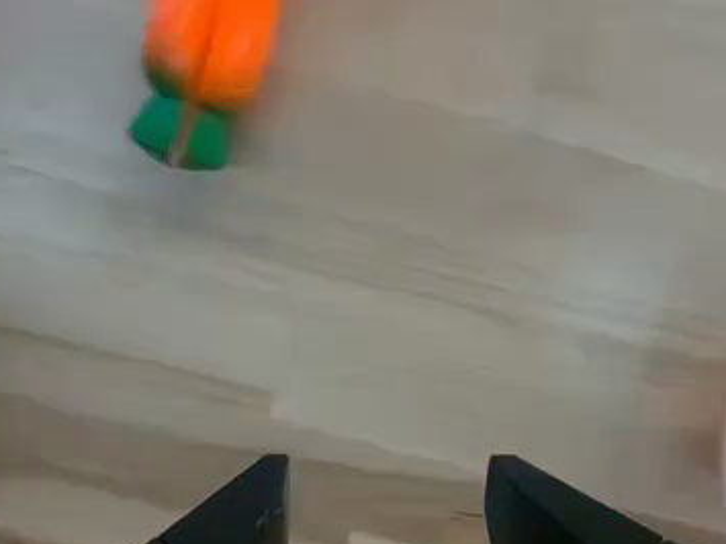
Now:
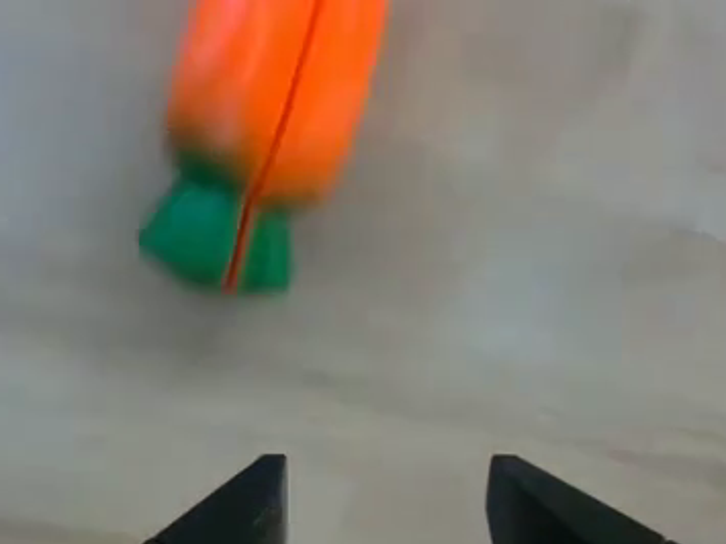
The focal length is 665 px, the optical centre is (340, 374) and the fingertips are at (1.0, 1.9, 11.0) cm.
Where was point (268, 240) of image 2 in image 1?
[209, 134]
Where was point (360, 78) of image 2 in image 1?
[266, 20]
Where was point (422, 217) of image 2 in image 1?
[327, 120]
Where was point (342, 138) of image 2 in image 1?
[256, 62]
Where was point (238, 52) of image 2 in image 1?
[178, 10]
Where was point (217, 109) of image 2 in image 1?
[167, 45]
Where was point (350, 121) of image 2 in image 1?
[262, 50]
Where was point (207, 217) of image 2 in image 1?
[167, 120]
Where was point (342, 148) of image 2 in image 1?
[257, 69]
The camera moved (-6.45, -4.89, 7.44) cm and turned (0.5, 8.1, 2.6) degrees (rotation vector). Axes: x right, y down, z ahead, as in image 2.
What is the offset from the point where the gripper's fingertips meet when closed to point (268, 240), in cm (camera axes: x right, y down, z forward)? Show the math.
In image 1: (209, 134)
Lens distortion: small
Corrected for the turn = (209, 134) rotated by (-0.5, -8.1, -2.6) degrees = (97, 140)
Parallax in x = 97 − 268 = -171 px
Pixels from centre = 97 − 340 = -243 px
Depth = (focal length × move right − pixels from centre × move ahead) ÷ parallax = (665 × (-6.45) − (-243) × 7.44) ÷ (-171) = (-4289.25 − (-1807.92)) ÷ (-171) = -2481.33 ÷ (-171) = 14.5 cm
Right of the camera = (x − centre x) × depth ÷ focal length = (268 − 340) × 14.5 ÷ 665 = -1.6 cm
Down from the camera = (y − centre y) × depth ÷ focal length = (240 − 374) × 14.5 ÷ 665 = -2.9 cm
Offset = (right, down, depth) − fingertips = (-1.6, -2.9, 14.5) − (1.0, 1.9, 11.0) = (-2.6, -4.8, 3.5) cm
Between the fingers? no
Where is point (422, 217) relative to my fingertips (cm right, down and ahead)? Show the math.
In image 1: (327, 120)
Lens distortion: small
Corrected for the turn = (327, 120) rotated by (-0.5, -8.1, -2.6) degrees = (221, 126)
Parallax in x = 221 − 422 = -201 px
Pixels from centre = 221 − 340 = -119 px
Depth = (focal length × move right − pixels from centre × move ahead) ÷ parallax = (665 × (-6.45) − (-119) × 7.44) ÷ (-201) = (-4289.25 − (-885.36)) ÷ (-201) = -3403.89 ÷ (-201) = 16.9 cm
Right of the camera = (x − centre x) × depth ÷ focal length = (422 − 340) × 16.9 ÷ 665 = 2.1 cm
Down from the camera = (y − centre y) × depth ÷ focal length = (217 − 374) × 16.9 ÷ 665 = -4.0 cm
Offset = (right, down, depth) − fingertips = (2.1, -4.0, 16.9) − (1.0, 1.9, 11.0) = (1.1, -5.9, 5.9) cm
Between the fingers? no
